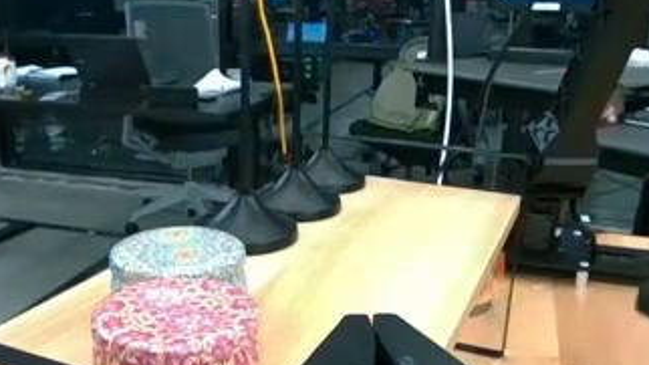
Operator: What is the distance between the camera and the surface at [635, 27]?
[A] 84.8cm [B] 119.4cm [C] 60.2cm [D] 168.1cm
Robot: C
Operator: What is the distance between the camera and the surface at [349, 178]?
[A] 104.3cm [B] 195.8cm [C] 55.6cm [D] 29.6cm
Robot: C
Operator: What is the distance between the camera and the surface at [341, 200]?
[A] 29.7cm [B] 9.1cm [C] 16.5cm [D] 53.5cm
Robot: D
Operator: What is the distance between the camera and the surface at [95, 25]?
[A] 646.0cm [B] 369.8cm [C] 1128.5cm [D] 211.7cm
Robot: B
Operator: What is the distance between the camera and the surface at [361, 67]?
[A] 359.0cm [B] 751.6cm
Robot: A
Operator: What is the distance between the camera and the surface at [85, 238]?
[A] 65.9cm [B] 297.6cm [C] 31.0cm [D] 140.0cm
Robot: B
